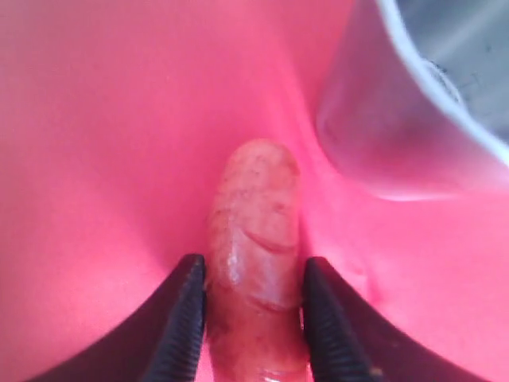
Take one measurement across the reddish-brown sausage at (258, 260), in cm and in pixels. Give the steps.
Real size ~ 2.4 cm
Endpoints: (208, 263), (297, 259)
Size in the image = sqrt((297 - 208)**2 + (263 - 259)**2) = 89 px
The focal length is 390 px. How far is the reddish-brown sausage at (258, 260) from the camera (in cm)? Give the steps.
Distance = focal length * real size / size in the image = 390 * 2.4 / 89 = 10.5 cm
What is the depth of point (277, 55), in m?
0.14
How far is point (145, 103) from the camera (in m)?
0.14
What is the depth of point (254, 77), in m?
0.14
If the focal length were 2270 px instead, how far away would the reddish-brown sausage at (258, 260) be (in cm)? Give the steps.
Distance = focal length * real size / size in the image = 2270 * 2.4 / 89 = 61.2 cm
